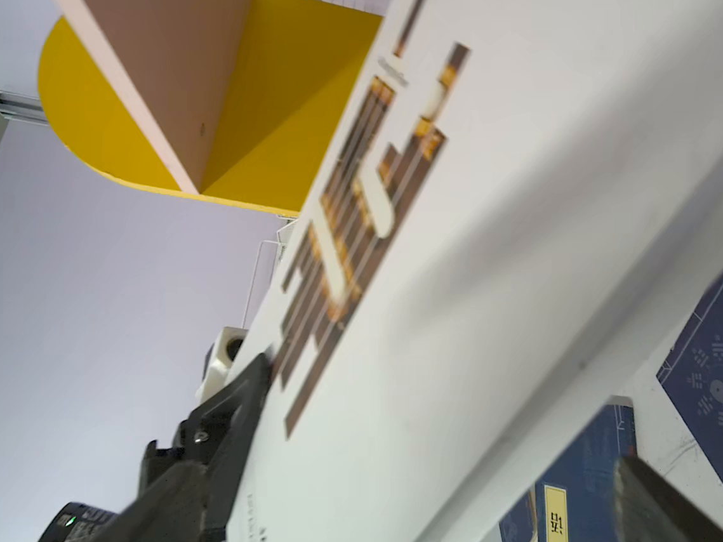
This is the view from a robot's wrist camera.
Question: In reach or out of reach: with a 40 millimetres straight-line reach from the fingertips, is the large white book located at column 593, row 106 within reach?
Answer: No

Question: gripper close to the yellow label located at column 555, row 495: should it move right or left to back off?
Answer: Left

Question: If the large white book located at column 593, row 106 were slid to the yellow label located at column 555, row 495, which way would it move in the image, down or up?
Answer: Down

